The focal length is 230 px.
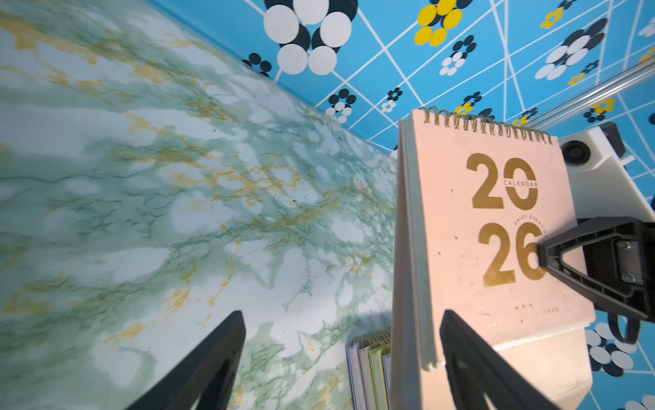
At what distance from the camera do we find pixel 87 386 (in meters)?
0.144

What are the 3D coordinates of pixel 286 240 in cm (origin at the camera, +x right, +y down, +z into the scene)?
(-6.7, 5.8, 29.9)

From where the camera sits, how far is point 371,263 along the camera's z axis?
0.414m

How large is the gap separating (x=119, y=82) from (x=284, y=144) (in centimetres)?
19.7

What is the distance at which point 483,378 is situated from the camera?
6.8 cm

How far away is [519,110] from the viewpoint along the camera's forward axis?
70.9cm

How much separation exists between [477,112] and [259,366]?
76.6 cm

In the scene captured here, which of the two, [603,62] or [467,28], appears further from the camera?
[603,62]

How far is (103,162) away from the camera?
0.633 ft

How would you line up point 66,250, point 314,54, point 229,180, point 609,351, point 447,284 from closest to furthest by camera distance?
point 447,284 < point 66,250 < point 229,180 < point 314,54 < point 609,351

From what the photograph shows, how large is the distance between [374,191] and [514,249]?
392mm

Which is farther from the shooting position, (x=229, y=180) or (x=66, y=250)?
(x=229, y=180)

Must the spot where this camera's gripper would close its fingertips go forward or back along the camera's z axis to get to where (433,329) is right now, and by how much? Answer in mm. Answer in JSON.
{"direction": "forward", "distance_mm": 24}

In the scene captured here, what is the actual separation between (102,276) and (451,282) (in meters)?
0.238

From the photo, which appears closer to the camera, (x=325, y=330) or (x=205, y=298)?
(x=205, y=298)

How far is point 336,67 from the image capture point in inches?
18.10

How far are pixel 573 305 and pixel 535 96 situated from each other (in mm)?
735

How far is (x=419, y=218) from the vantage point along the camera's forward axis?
0.429 feet

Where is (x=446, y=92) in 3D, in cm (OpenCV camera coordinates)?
(27.6, -24.0, 58.8)

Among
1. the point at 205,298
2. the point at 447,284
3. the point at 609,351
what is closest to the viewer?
the point at 447,284

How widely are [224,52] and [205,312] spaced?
0.344 meters

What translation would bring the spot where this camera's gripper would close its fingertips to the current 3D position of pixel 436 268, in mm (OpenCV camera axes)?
(53, -12, 30)

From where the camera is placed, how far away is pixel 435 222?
0.429ft

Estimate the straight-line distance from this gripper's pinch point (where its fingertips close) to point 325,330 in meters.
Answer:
0.222

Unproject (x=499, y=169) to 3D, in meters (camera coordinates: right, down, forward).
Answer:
(0.109, -0.014, 0.155)

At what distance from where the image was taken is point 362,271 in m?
0.388

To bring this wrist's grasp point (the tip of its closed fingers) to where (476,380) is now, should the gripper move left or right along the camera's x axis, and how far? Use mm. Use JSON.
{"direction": "right", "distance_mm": 43}
